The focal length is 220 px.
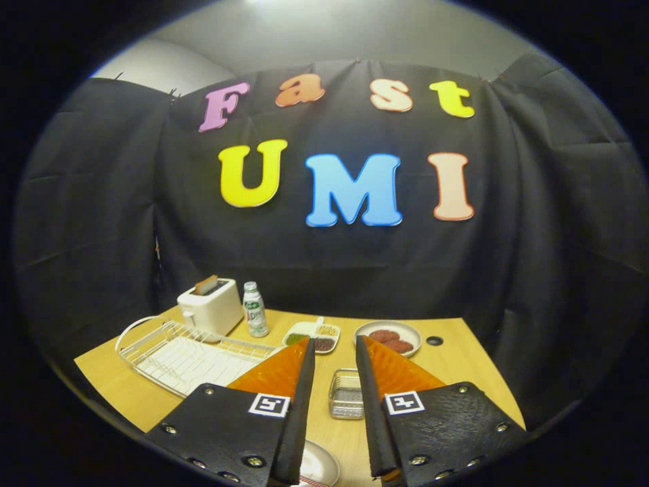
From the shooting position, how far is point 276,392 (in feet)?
0.23

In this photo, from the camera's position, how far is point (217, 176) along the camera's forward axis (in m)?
0.83

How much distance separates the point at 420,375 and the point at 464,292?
855 millimetres

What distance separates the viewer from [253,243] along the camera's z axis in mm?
840

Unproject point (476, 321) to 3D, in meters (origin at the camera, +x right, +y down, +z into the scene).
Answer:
(0.656, 0.384, 0.736)

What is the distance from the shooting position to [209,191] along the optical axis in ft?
2.75

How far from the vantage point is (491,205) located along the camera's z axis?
67.3 cm

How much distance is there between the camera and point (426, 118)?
2.259 ft

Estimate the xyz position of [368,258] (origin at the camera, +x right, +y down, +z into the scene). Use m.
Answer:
(0.158, 0.063, 0.792)

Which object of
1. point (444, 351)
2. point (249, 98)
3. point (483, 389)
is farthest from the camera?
point (249, 98)

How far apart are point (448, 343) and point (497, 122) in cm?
103.4

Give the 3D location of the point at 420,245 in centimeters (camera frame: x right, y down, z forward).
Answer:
(35.1, 0.8, 75.7)

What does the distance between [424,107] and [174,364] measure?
4.329ft

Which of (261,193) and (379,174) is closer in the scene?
(379,174)

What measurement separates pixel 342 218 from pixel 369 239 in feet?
0.43

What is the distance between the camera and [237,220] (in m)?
0.84

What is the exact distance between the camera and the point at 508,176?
61.4 cm

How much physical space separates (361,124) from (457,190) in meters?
0.47

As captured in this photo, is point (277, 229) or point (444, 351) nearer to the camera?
point (444, 351)

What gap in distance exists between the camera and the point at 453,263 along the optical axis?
0.73 metres

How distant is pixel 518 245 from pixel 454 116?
66.3 centimetres

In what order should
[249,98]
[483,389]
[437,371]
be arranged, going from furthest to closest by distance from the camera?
[249,98]
[437,371]
[483,389]

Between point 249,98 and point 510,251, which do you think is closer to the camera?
point 510,251
